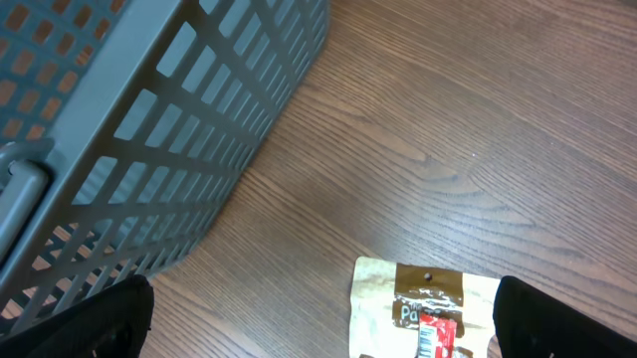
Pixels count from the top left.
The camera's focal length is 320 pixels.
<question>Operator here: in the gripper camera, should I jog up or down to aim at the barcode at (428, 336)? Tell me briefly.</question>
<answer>I'd say down.</answer>
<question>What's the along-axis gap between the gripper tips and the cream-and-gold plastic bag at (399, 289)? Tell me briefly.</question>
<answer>182 millimeters along the approach axis.</answer>
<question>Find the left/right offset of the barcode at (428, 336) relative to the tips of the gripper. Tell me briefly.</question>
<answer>It comes to 106 millimeters to the right.</answer>
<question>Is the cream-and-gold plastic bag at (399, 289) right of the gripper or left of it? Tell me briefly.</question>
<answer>Easy: right.</answer>
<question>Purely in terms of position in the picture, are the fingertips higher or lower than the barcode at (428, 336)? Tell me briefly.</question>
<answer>In the picture, the fingertips appear higher than the barcode at (428, 336).</answer>
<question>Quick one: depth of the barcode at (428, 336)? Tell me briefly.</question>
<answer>The barcode at (428, 336) sits about 312 millimeters away.</answer>
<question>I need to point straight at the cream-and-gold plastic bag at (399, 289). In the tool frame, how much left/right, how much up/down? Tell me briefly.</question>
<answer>Shift 84 millimeters to the right and 179 millimeters down.</answer>
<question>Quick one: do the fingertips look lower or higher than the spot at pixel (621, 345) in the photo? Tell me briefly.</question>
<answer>The fingertips are higher in the photo.</answer>
